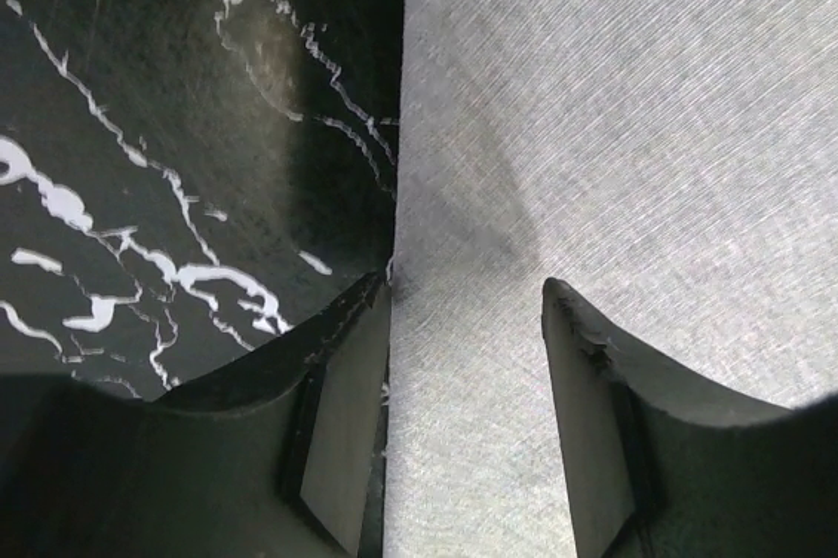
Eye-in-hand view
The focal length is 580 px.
fingers to the cloth @ (677, 82) forward along the gripper's axis: 34 millimeters
the cloth @ (677, 82) side-to-side offset from the gripper axis: right by 51 millimeters
